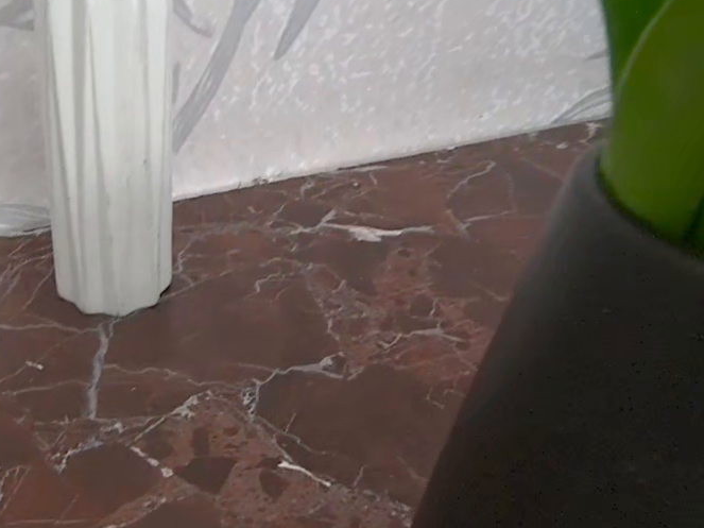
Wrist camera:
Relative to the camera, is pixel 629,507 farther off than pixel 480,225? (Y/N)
N.

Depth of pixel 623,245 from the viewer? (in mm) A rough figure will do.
Roughly 152 mm.

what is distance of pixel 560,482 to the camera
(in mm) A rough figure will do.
Roughly 167 mm.

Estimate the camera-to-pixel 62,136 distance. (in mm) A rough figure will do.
Roughly 390 mm.

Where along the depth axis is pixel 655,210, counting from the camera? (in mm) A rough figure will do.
Roughly 154 mm.

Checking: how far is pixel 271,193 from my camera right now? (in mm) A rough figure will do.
Roughly 623 mm.

